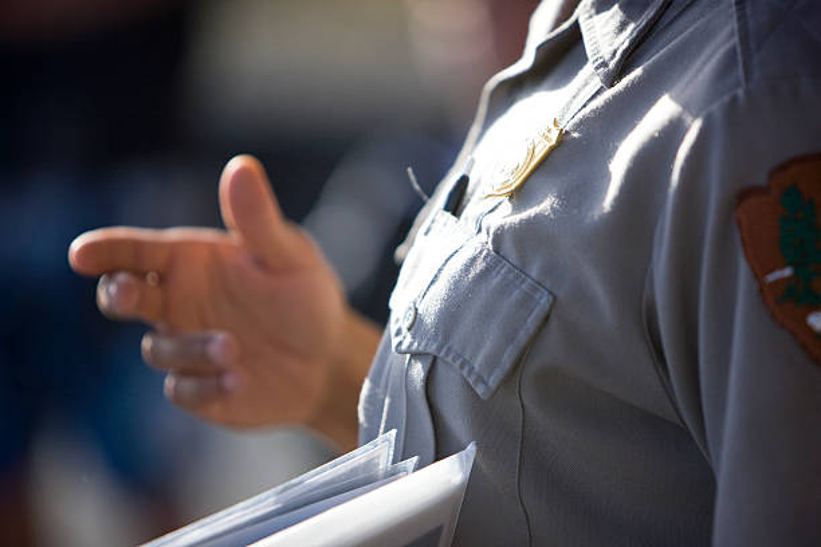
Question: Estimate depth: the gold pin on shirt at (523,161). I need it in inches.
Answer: 26.5 in

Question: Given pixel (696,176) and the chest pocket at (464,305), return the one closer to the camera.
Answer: pixel (696,176)

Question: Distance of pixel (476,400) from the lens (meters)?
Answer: 0.663 m

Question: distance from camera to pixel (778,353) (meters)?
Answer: 0.554 m

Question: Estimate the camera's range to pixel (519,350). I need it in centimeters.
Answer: 64.2 cm

